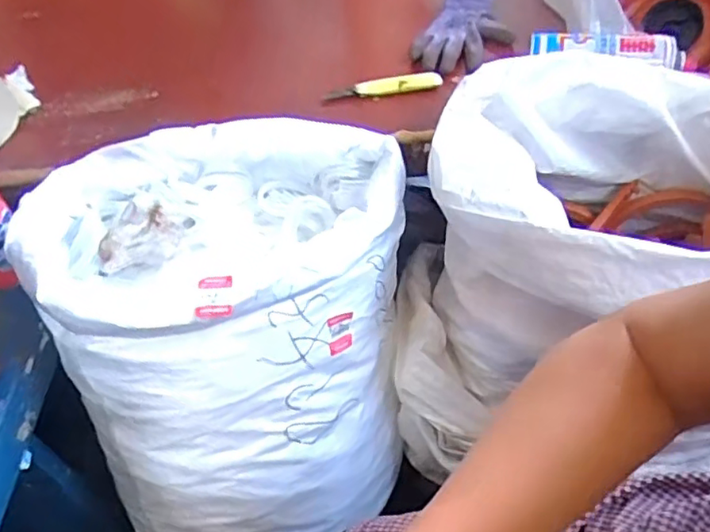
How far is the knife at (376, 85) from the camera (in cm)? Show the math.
Opposite edges: (324, 97), (443, 79)
Physical size across the view ≈ 13.7 cm
Size in pixels = sqrt((443 - 324)^2 + (97 - 79)^2) = 120 px
Focal length ≈ 610 px
Depth = focal length * physical size / size in pixels = 610 * 13.7 / 120 = 69.6 cm
